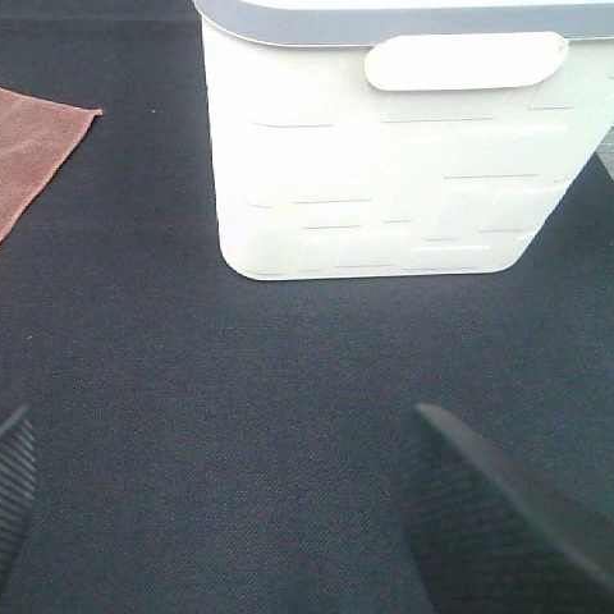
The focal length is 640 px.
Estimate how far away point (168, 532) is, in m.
0.315
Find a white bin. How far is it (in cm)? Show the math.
Location: (397, 137)
Endpoints: (211, 140), (600, 140)
Size in pixels = 600 − 211 = 389 px
Real size ≈ 19.4 cm
Distance from the camera = focal length × real size / size in pixels = 640 × 19.4 / 389 = 31.9 cm
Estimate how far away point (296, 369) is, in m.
0.373
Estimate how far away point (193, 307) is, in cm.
39.9
